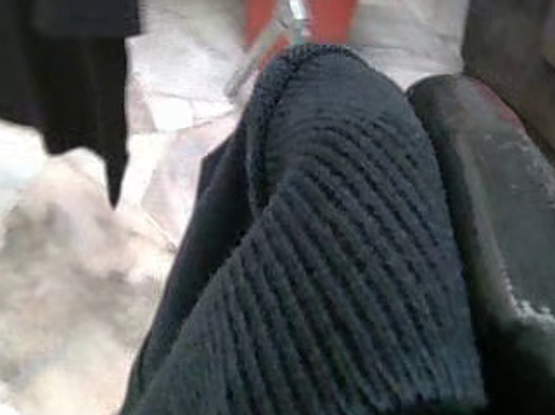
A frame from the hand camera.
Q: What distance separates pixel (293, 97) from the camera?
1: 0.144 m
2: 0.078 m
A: 2
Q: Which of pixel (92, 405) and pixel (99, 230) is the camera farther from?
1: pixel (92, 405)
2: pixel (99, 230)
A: 2
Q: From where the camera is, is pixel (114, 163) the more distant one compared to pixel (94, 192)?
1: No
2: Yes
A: 1
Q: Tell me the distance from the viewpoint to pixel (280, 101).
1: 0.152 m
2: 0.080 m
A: 2
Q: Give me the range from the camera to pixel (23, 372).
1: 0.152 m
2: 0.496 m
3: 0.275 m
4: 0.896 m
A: 4
